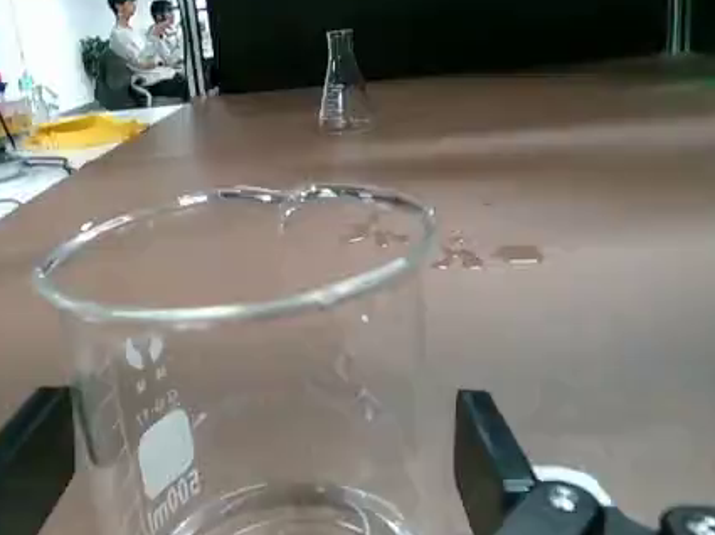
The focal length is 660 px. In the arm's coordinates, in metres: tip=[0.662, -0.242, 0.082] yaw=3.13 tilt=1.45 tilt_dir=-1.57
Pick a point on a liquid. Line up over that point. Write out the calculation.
Liquid: at (291, 530)
Spot straight below the gripper: (269, 397)
Offset right in the picture: about -0.001 m
Offset up in the picture: about 0.004 m
Picture right, in the arm's axes = (cos(yaw), sin(yaw)) = (cos(3.13), sin(3.13)) = (-1.000, 0.012)
Picture up, in the arm's axes = (-sin(yaw), cos(yaw)) = (-0.012, -1.000)
Move = offset right * picture right + offset up * picture up = -0.001 * (-1.000, 0.012) + 0.004 * (-0.012, -1.000) = (0.001, -0.004) m
Goal = tip + move = (0.662, -0.242) + (0.001, -0.004) = (0.663, -0.246) m
Length of the move = sqrt(0.001^2 + (-0.004)^2) = 0.004 m
Lined up to begin with (within 0.02 m)? 0.004 < 0.02, so yes
